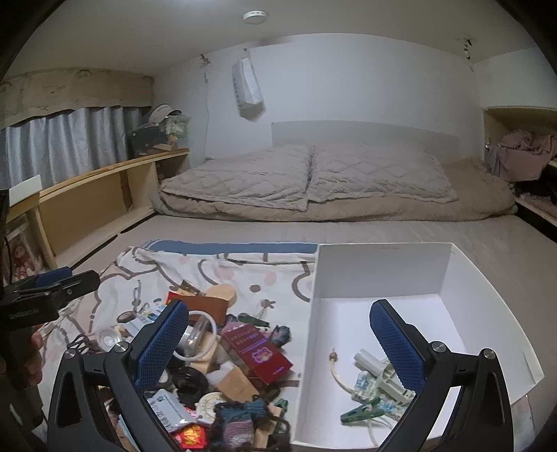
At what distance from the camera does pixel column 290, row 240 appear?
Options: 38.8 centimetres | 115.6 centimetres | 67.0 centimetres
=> 67.0 centimetres
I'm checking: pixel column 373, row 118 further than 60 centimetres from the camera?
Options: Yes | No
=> Yes
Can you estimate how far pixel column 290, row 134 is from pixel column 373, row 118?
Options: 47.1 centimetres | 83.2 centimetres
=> 47.1 centimetres
